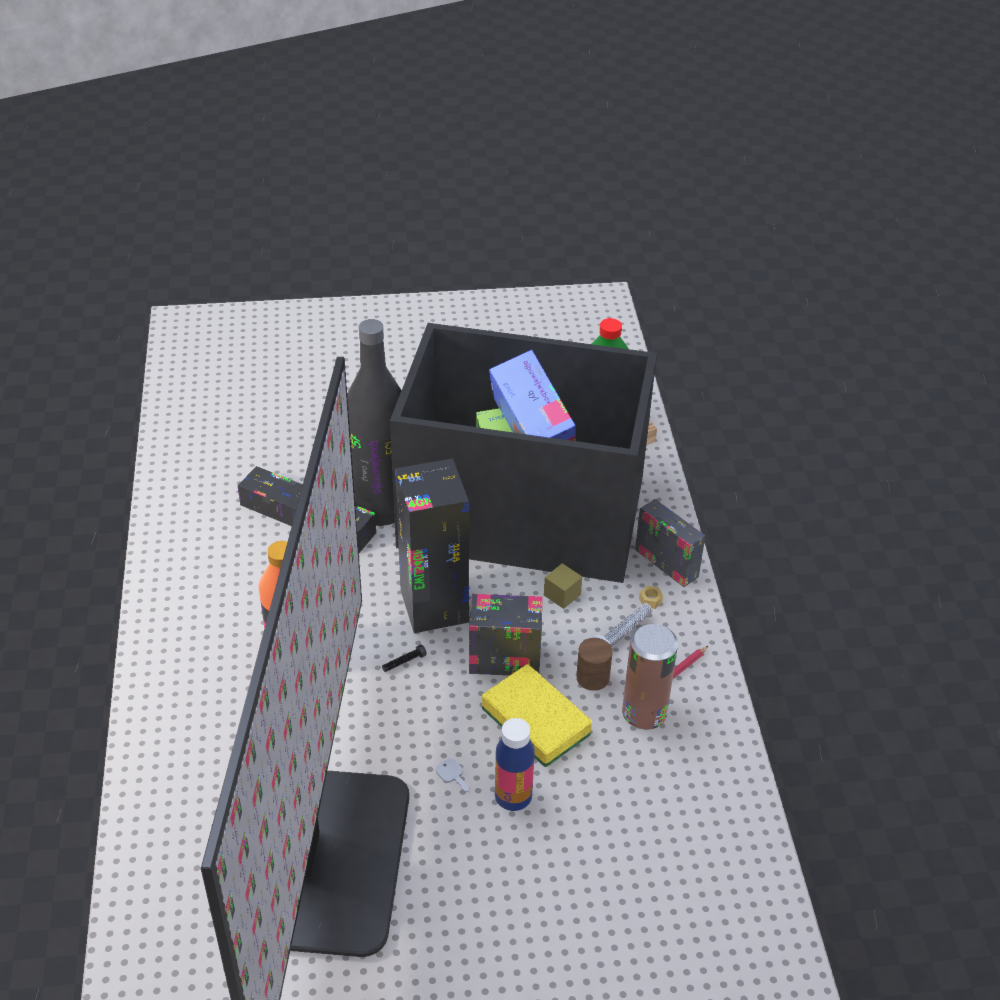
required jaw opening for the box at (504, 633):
0.08 m
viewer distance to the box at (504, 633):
1.70 m
